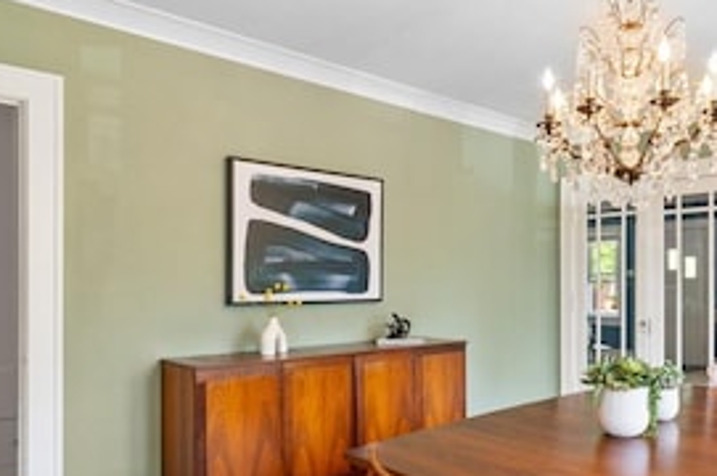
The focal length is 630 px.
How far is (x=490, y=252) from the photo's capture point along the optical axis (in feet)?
15.1

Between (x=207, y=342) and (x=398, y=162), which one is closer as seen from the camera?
(x=207, y=342)

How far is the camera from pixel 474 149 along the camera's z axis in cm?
454

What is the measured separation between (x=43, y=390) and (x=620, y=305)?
11.7ft

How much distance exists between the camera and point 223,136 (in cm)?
352

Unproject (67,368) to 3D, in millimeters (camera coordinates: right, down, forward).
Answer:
(-1214, 586, 3107)

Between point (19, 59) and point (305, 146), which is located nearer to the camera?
point (19, 59)

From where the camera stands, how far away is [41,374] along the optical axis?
3.03m

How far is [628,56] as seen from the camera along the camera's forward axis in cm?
206

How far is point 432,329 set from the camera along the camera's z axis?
4.26 m

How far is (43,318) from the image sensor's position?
10.0 feet

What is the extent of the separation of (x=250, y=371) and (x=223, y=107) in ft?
4.52

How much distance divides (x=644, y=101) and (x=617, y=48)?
1.14 feet

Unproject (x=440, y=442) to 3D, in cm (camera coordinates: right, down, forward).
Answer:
(27, 63, 192)

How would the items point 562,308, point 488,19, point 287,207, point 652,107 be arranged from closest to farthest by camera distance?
point 652,107, point 488,19, point 287,207, point 562,308

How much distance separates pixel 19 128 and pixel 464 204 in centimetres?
257

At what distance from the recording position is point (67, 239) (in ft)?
10.3

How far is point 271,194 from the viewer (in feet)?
11.9

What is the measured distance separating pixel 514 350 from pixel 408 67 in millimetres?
2277

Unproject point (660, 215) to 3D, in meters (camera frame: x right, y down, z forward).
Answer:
(2.18, -0.16, 4.20)

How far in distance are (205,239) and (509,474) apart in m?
2.28

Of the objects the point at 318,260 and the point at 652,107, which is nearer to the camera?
the point at 652,107

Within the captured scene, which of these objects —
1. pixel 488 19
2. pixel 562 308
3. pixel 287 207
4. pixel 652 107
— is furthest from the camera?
pixel 562 308
